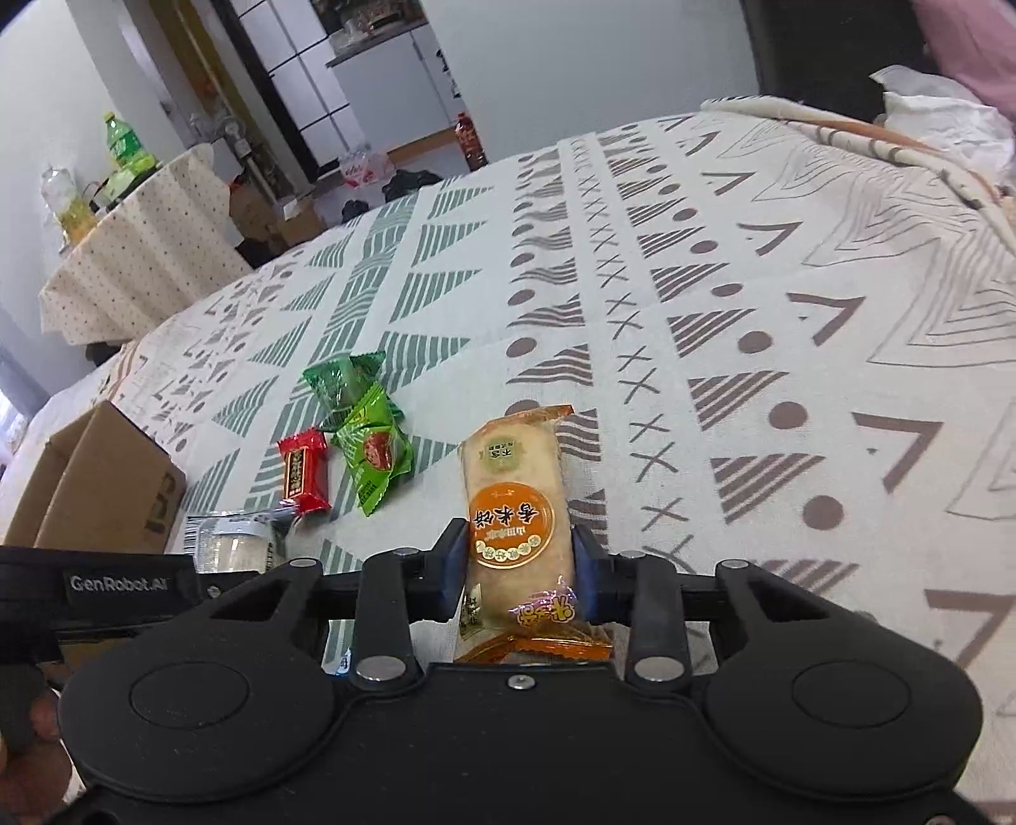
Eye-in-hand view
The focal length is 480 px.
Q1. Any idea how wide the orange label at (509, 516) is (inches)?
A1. 0.9 inches.

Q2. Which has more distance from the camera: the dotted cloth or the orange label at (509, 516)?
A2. The dotted cloth.

